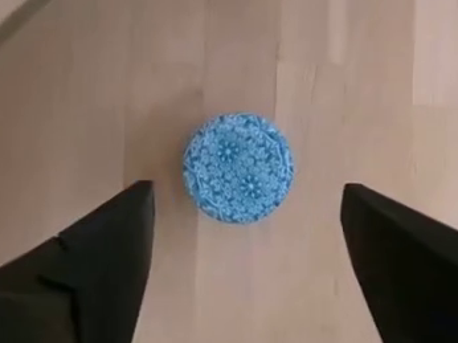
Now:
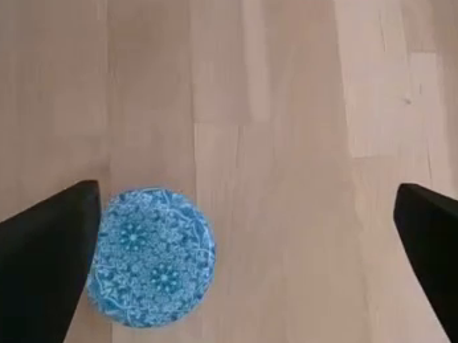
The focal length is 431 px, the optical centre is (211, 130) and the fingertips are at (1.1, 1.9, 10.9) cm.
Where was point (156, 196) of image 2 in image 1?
[249, 120]
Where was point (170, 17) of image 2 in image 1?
out of view
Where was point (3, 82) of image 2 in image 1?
[117, 15]
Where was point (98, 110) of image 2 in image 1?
[196, 43]
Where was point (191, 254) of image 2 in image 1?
[273, 170]
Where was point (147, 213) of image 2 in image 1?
[241, 133]
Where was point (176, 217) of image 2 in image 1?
[264, 139]
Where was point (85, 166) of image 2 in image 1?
[181, 92]
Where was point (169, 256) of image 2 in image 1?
[256, 170]
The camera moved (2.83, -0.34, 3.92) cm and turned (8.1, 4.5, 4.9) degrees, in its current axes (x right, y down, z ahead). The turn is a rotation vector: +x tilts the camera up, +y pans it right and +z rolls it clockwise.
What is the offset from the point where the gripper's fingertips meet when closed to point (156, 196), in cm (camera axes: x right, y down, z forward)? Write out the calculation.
In image 1: (249, 120)
Lens distortion: small
Corrected for the turn = (249, 120) rotated by (-8.1, -4.5, -4.9) degrees = (217, 179)
Shift in x = 217 - 156 = 61 px
Pixels from centre = 217 - 211 = 6 px
Depth = (focal length * move right - pixels from centre * move ahead) / shift = (431 * 2.83 - 6 * 3.92) / 61 = (1219.73 - 23.52) / 61 = 1196.21 / 61 = 19.6 cm
Right of the camera = (x - centre x) * depth / focal length = (156 - 211) * 19.6 / 431 = -2.5 cm
Down from the camera = (y - centre y) * depth / focal length = (196 - 130) * 19.6 / 431 = 3.0 cm
From the fingertips = (right, down, depth) - fingertips = (-2.5, 3.0, 19.6) - (1.1, 1.9, 10.9) = (-3.6, 1.1, 8.7) cm
Between the fingers? no
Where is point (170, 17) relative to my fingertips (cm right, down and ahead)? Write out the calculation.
In image 1: out of view, so can't triangulate
Depth ≈ 25.6 cm
Right of the camera = (x - centre x) * depth / focal length = (170 - 211) * 25.6 / 431 = -2.4 cm
Down from the camera = (y - centre y) * depth / focal length = (17 - 130) * 25.6 / 431 = -6.7 cm
From the fingertips = (right, down, depth) - fingertips = (-2.4, -6.7, 25.6) - (1.1, 1.9, 10.9) = (-3.5, -8.6, 14.7) cm
Between the fingers? no
